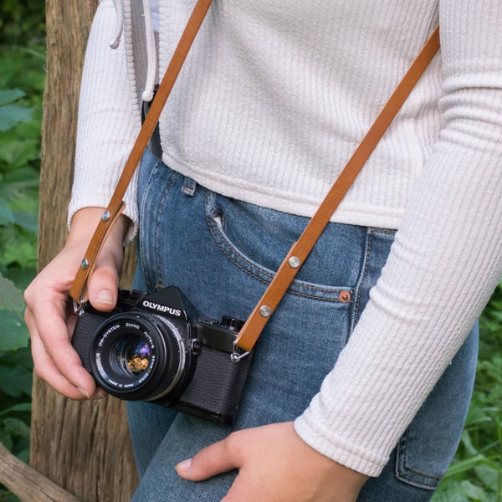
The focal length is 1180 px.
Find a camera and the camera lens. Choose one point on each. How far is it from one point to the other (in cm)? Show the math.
Camera: at (164, 355), depth ~ 83.4 cm
Camera lens: at (140, 356), depth ~ 86.6 cm
Offset in the image plane ~ 2.0 cm
Depth offset = 86.6 - 83.4 = 3.2 cm
Distance = sqrt(offset in the image plane**2 + depth offset**2) = sqrt(2.0**2 + 3.2**2) = 3.8 cm
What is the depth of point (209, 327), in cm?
85.2
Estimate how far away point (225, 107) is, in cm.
85.2
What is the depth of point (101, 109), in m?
0.998
